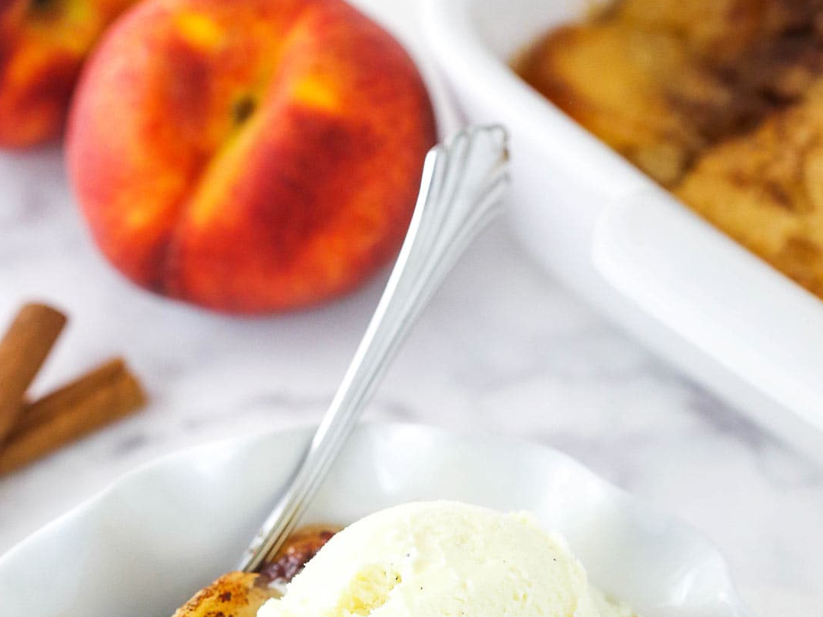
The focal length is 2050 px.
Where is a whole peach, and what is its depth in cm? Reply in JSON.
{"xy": [248, 143], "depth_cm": 41.9}
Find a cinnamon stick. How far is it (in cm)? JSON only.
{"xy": [69, 414], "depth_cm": 42.8}
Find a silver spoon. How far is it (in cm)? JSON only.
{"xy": [399, 306], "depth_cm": 37.9}
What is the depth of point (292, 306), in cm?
43.8
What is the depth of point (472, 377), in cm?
43.6
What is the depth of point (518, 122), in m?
0.389
